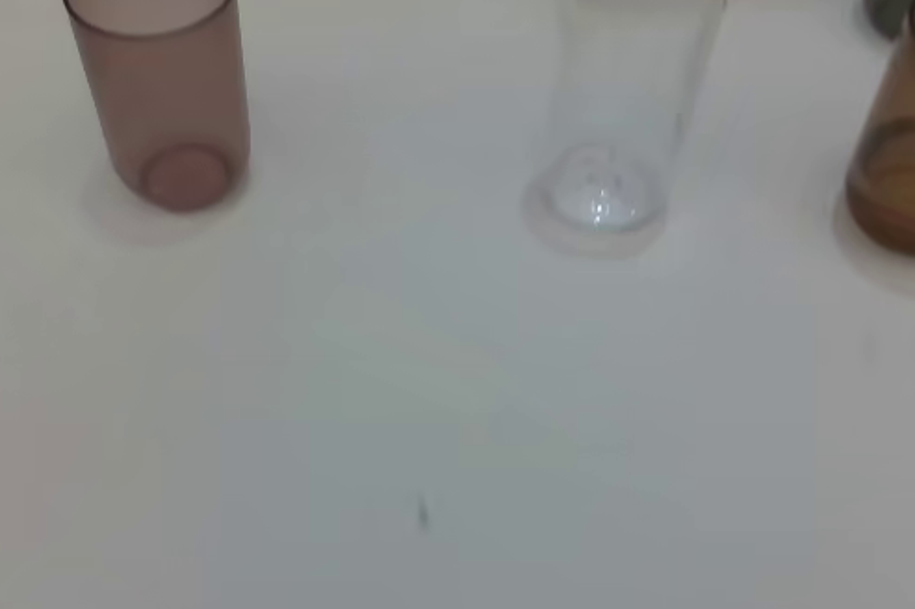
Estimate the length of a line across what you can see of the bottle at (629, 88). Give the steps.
Physical size ≈ 5.8 cm
Opposite edges: (557, 79), (696, 98)
Size in pixels = √((696 - 557)² + (98 - 79)²) = 140 px
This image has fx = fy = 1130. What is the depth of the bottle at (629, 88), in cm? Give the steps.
Distance from the camera = focal length × physical size / size in pixels = 1130 × 5.8 / 140 = 46.8 cm
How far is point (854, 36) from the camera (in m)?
0.570
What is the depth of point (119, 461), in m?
0.421
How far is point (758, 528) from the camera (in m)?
0.393
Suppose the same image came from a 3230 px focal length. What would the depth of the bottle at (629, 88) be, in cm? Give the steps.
Distance from the camera = focal length × physical size / size in pixels = 3230 × 5.8 / 140 = 133.8 cm
